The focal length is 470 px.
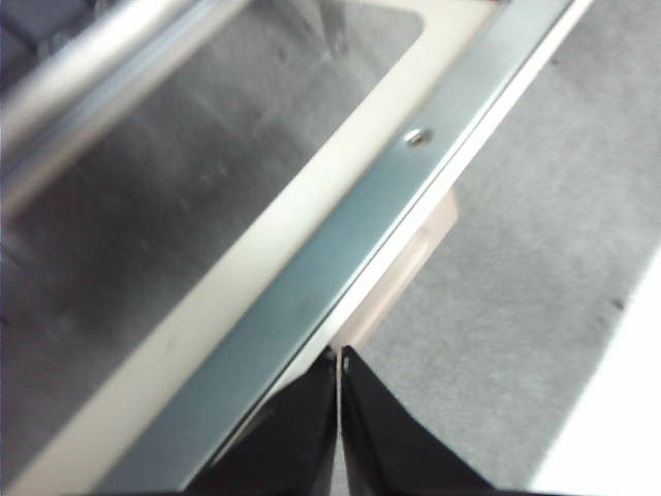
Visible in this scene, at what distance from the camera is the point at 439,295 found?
0.27 m

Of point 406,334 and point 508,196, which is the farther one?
point 508,196

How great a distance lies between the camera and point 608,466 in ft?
0.89

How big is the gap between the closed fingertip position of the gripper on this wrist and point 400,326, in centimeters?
14.0

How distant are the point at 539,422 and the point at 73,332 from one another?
25.4 cm

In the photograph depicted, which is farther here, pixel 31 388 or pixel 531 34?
pixel 31 388

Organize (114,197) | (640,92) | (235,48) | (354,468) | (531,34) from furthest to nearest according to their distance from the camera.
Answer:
(640,92) > (235,48) > (114,197) > (531,34) > (354,468)

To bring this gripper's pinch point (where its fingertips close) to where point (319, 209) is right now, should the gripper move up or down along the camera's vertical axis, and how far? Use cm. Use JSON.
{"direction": "up", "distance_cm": 4.0}

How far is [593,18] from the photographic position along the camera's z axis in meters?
0.33

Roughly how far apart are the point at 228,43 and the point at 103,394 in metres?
0.22

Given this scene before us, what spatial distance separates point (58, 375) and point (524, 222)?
268mm

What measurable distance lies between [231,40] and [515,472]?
29.4 cm

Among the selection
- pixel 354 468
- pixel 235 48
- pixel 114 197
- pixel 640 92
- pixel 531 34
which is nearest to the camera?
pixel 354 468

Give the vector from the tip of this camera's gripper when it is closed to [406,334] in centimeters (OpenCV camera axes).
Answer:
(3.7, 1.8, 13.6)

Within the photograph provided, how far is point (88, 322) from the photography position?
0.24m

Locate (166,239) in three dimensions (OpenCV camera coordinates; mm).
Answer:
(-92, -5, 252)

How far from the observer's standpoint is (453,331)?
26.6cm

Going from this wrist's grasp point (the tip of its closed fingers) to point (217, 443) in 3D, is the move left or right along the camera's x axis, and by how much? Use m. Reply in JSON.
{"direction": "left", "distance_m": 0.025}

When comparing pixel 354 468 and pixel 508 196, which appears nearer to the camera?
pixel 354 468

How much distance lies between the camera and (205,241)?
25.5cm

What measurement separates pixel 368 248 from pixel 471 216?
192 millimetres

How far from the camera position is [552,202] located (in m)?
0.29

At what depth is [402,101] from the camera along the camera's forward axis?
13.3 centimetres

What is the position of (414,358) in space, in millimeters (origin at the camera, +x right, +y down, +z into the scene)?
(42, 60, 258)

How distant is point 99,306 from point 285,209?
154 millimetres

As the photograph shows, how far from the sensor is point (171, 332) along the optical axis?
0.13 m

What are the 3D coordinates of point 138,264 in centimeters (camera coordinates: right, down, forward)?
(-10.5, 0.8, 24.7)
